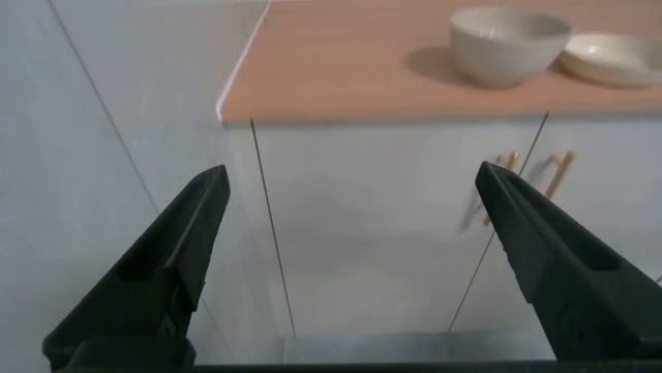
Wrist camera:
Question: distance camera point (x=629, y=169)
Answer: Looks like 442 millimetres.

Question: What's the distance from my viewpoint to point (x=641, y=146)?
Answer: Depth: 419 millimetres.

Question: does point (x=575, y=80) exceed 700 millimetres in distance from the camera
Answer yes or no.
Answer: No

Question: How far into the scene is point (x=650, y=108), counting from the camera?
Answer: The camera is 388 millimetres from point (x=650, y=108).

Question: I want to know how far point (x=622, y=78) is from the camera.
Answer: Maybe 411 millimetres.

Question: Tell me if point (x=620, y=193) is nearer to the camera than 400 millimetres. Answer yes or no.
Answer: No

